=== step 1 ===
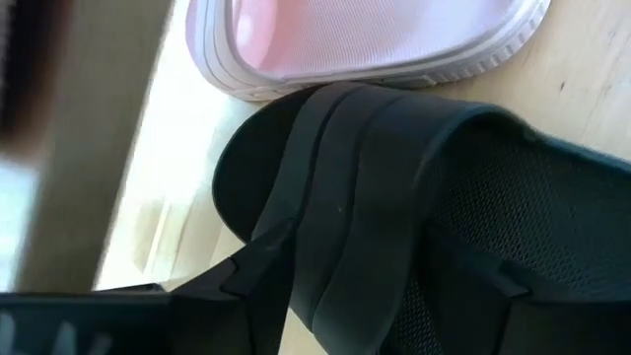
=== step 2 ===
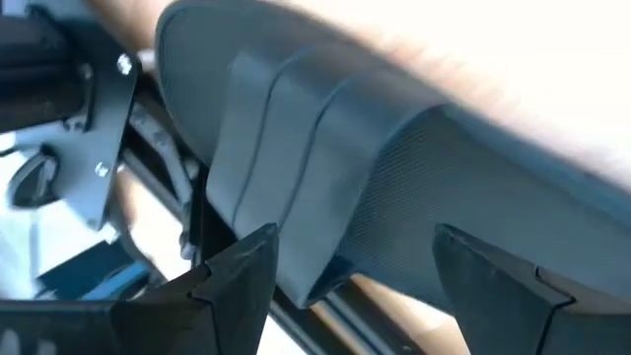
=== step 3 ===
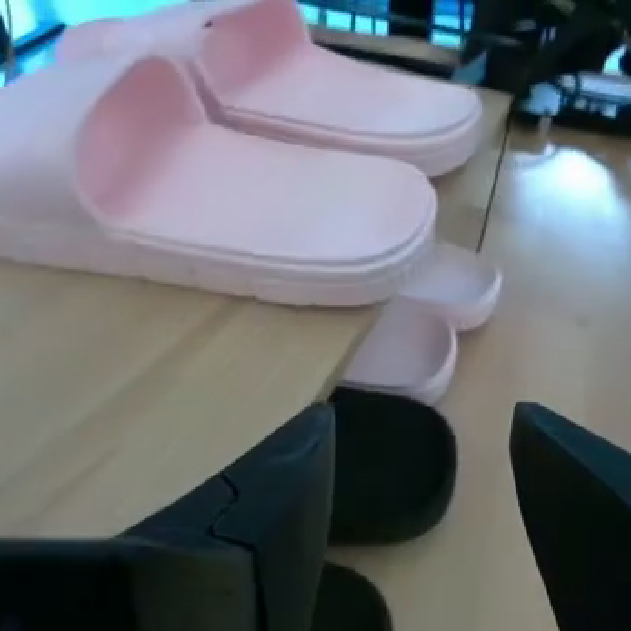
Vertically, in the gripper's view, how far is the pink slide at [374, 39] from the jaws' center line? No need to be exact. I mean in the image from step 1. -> up: 0.07 m
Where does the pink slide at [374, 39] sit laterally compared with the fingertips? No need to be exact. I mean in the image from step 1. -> right: 0.02 m
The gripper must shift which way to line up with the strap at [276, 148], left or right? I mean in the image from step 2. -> left
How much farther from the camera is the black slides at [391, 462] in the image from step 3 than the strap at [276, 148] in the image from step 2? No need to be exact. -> 0.20 m
